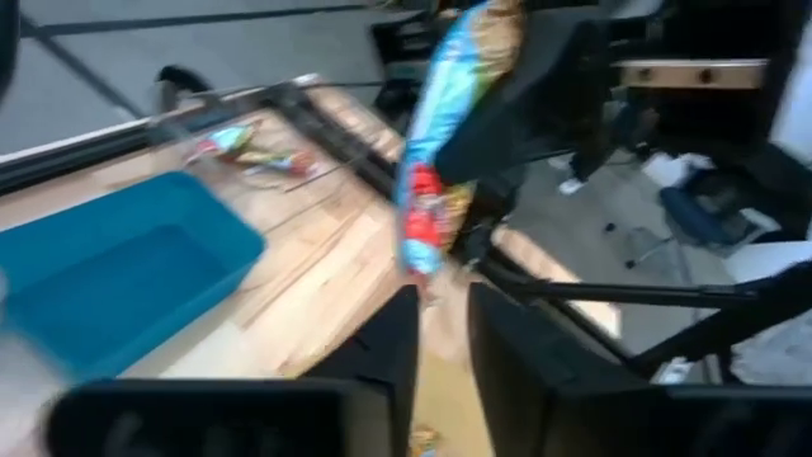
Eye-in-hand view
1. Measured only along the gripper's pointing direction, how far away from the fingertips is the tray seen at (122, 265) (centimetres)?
It's 25.9 cm.
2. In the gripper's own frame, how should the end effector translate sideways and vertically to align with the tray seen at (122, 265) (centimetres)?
Shift 28.6 cm to the left and 10.8 cm down.
